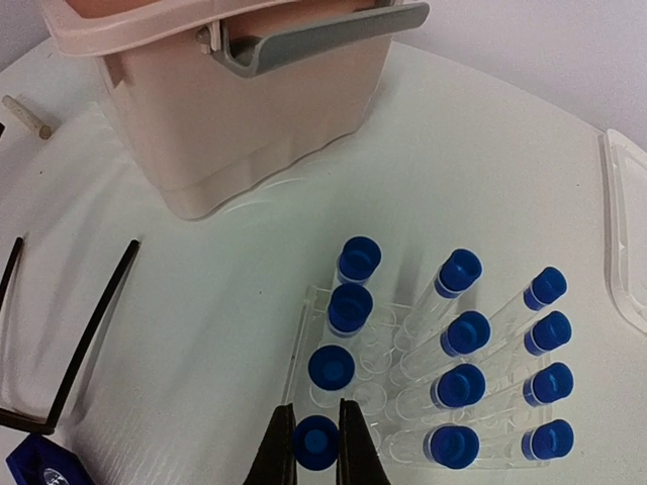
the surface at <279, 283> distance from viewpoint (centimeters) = 19.9
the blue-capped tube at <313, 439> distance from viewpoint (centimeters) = 7.6
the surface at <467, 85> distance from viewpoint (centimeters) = 34.9
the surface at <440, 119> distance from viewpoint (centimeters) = 30.2
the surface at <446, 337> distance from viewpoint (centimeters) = 10.5
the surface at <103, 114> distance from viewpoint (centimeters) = 27.6
